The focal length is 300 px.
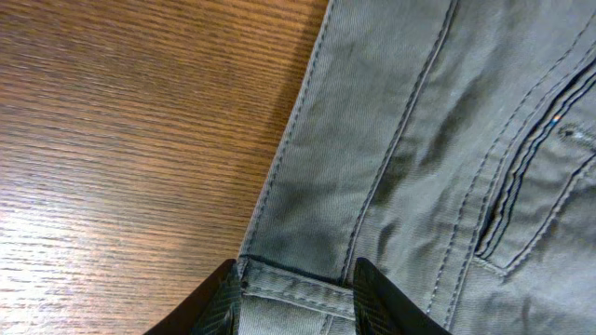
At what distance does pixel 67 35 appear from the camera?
95 mm

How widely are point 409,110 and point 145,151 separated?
0.322 feet

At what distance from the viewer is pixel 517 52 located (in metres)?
0.117

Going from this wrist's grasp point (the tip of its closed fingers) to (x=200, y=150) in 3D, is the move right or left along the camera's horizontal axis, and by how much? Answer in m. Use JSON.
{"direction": "left", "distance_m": 0.035}

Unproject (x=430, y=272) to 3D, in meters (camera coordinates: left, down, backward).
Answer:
(-0.059, 0.047, -0.134)

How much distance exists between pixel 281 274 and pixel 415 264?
5.9cm

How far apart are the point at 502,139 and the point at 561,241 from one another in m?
0.061

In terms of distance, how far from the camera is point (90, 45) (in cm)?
9.7

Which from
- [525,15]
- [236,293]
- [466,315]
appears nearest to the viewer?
[236,293]

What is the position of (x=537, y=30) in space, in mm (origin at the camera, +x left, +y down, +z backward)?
(-92, -53, -115)

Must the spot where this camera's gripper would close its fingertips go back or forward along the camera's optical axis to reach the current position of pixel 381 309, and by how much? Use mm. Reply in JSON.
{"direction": "back", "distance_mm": 30}

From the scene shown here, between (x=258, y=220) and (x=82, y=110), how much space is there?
72 mm

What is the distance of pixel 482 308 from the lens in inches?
5.68

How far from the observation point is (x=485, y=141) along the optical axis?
0.124m

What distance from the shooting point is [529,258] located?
0.460 feet

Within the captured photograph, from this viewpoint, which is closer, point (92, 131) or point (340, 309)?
point (92, 131)

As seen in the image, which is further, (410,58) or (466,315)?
(466,315)

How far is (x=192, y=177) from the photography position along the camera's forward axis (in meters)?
0.112

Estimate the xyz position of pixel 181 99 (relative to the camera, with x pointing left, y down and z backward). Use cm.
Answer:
(4.1, -2.4, -10.4)

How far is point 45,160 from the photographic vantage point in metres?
0.103

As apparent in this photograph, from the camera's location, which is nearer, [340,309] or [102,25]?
[102,25]

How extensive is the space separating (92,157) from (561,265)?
207mm

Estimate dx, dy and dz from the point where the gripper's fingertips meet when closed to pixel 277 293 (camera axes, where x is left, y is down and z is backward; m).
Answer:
(0.008, 0.017, -0.027)

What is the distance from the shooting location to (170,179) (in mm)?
111

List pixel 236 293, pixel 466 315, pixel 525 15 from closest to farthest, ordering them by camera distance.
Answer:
1. pixel 236 293
2. pixel 525 15
3. pixel 466 315

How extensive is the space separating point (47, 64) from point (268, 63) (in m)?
0.071

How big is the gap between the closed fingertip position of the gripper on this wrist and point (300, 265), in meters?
0.029
